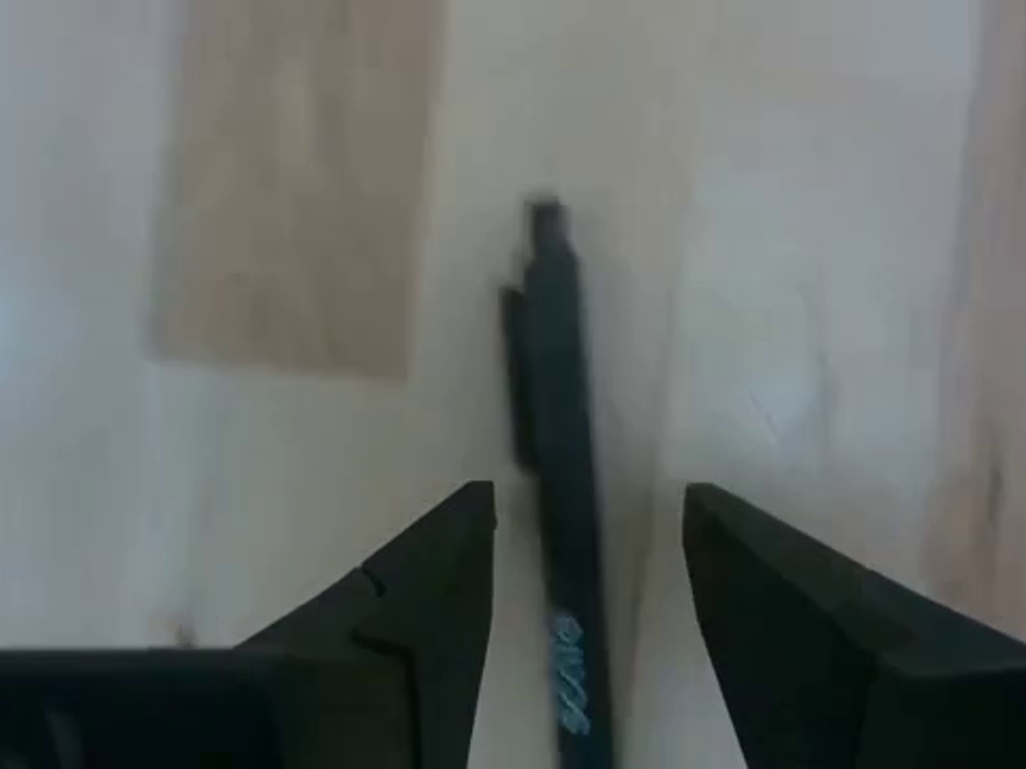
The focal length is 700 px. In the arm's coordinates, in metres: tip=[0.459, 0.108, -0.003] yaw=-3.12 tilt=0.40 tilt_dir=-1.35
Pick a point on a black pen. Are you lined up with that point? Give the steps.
Black pen: pixel (565, 451)
Spot straight below the gripper: (591, 504)
Error right in the picture ~ -0.004 m
Error up in the picture ~ 0.008 m
Picture right, in the arm's axes = (cos(yaw), sin(yaw)) = (cos(-3.12), sin(-3.12)) = (-1.000, -0.022)
Picture up, in the arm's axes = (-sin(yaw), cos(yaw)) = (0.022, -1.000)
Move = error right * picture right + error up * picture up = -0.004 * (-1.000, -0.022) + 0.008 * (0.022, -1.000) = (0.004, -0.008) m
New position = tip + move = (0.459, 0.108) + (0.004, -0.008) = (0.463, 0.100) m
Distance to move = sqrt(0.004**2 + (-0.008)**2) = 0.009 m
Lined up (within 0.02 m)? 0.009 < 0.02, so yes
